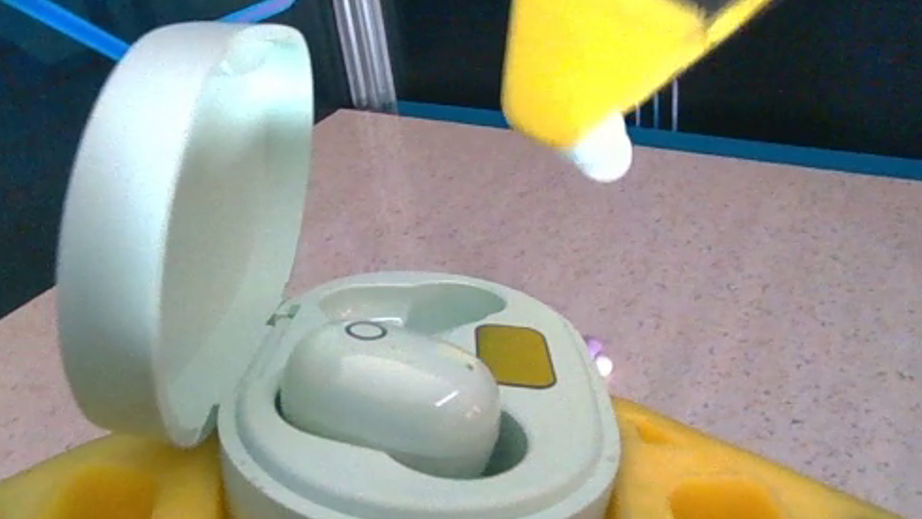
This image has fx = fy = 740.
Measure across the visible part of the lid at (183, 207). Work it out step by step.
Actual size ≈ 3.5 cm
Edge pixels: (143, 432), (217, 25)
Size in pixels = √((217 − 143)² + (432 − 25)²) = 414 px
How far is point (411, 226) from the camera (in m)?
0.62
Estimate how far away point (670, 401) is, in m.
0.40
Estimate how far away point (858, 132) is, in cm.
61.7
